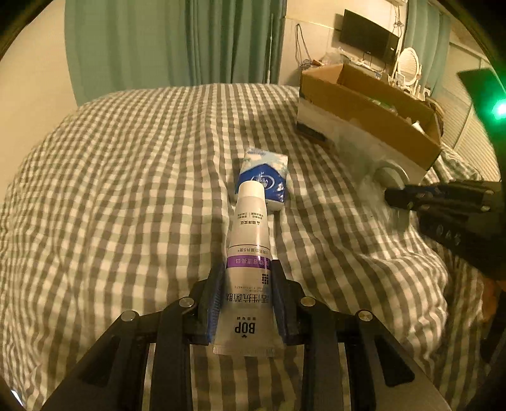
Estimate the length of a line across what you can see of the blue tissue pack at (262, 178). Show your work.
Real size ~ 5.0 cm
Opposite edges: (239, 173), (286, 184)
Apparent size = sqrt((286 - 239)**2 + (184 - 173)**2) = 48 px
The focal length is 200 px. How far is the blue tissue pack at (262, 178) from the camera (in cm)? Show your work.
Distance from the camera = focal length * real size / apparent size = 200 * 5.0 / 48 = 20.8 cm
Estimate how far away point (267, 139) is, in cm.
26.3
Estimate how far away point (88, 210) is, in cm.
17.1
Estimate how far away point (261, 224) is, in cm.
12.1
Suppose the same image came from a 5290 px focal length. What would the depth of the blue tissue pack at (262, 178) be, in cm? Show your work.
Distance from the camera = focal length * real size / apparent size = 5290 * 5.0 / 48 = 551.0 cm
